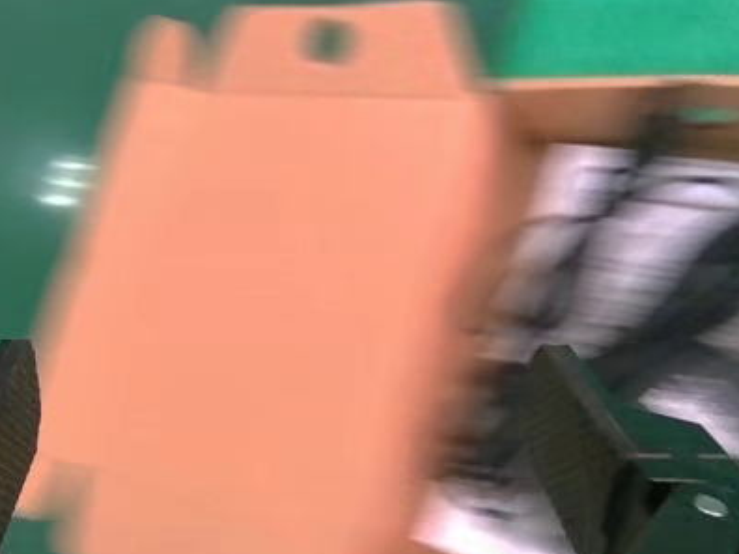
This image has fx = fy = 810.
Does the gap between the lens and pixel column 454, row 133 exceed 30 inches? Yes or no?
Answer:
No.
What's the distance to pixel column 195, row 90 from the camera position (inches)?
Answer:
About 18.2 inches.
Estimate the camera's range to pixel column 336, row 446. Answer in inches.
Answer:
About 14.3 inches.
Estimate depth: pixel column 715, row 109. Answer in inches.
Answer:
About 13.3 inches.
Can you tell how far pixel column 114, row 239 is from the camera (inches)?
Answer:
About 17.9 inches.
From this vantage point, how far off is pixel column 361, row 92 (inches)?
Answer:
About 16.1 inches.
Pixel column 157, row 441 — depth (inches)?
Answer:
About 15.9 inches.
